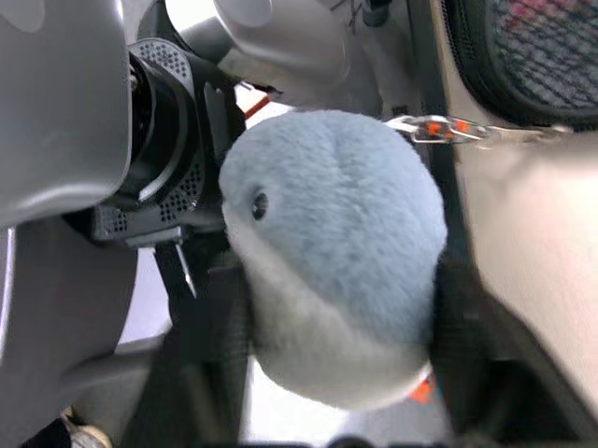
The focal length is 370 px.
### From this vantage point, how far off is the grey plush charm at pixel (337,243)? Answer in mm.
71 millimetres.

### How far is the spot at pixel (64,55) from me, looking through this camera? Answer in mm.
102 millimetres.

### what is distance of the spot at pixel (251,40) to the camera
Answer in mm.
256 millimetres.

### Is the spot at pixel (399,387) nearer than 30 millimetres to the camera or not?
No.

